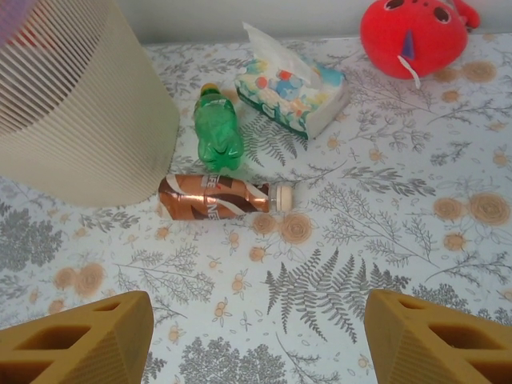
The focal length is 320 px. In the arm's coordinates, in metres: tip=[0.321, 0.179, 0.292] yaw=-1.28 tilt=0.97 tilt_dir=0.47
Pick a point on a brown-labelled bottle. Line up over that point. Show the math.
Brown-labelled bottle: at (216, 198)
Going straight down, the gripper lands at: (324, 341)
Gap right in the picture ~ -0.107 m
Gap up in the picture ~ 0.155 m
Picture right, in the arm's axes = (cos(yaw), sin(yaw)) = (cos(-1.28), sin(-1.28)) = (0.287, -0.958)
Picture up, in the arm's axes = (-sin(yaw), cos(yaw)) = (0.958, 0.287)
Move = gap right * picture right + gap up * picture up = -0.107 * (0.287, -0.958) + 0.155 * (0.958, 0.287) = (0.118, 0.147) m
New position = tip + move = (0.321, 0.179) + (0.118, 0.147) = (0.439, 0.326) m
Distance to move = sqrt(0.118**2 + 0.147**2) = 0.189 m
Already lined up (within 0.02 m)? 0.189 >= 0.02, so no
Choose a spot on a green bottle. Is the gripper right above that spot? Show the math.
Green bottle: at (218, 132)
Going straight down, the gripper lands at: (324, 341)
Gap right in the picture ~ -0.110 m
Gap up in the picture ~ 0.252 m
Picture right, in the arm's axes = (cos(yaw), sin(yaw)) = (cos(-1.28), sin(-1.28)) = (0.287, -0.958)
Picture up, in the arm's axes = (-sin(yaw), cos(yaw)) = (0.958, 0.287)
Move = gap right * picture right + gap up * picture up = -0.110 * (0.287, -0.958) + 0.252 * (0.958, 0.287) = (0.210, 0.178) m
New position = tip + move = (0.321, 0.179) + (0.210, 0.178) = (0.531, 0.357) m
Distance to move = sqrt(0.210**2 + 0.178**2) = 0.275 m
Lined up (within 0.02 m)? 0.275 >= 0.02, so no
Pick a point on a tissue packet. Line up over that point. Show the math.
Tissue packet: at (293, 92)
Going straight down, the gripper lands at: (324, 341)
Gap right in the picture ~ -0.006 m
Gap up in the picture ~ 0.292 m
Picture right, in the arm's axes = (cos(yaw), sin(yaw)) = (cos(-1.28), sin(-1.28)) = (0.287, -0.958)
Picture up, in the arm's axes = (-sin(yaw), cos(yaw)) = (0.958, 0.287)
Move = gap right * picture right + gap up * picture up = -0.006 * (0.287, -0.958) + 0.292 * (0.958, 0.287) = (0.278, 0.090) m
New position = tip + move = (0.321, 0.179) + (0.278, 0.090) = (0.599, 0.269) m
Distance to move = sqrt(0.278**2 + 0.090**2) = 0.292 m
Already lined up (within 0.02 m)? 0.292 >= 0.02, so no
